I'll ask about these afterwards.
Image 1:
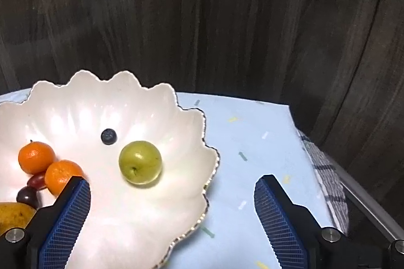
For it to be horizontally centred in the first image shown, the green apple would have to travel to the right.
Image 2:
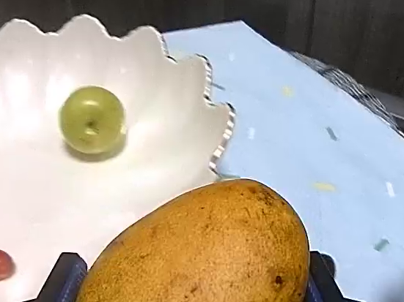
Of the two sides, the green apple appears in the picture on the left.
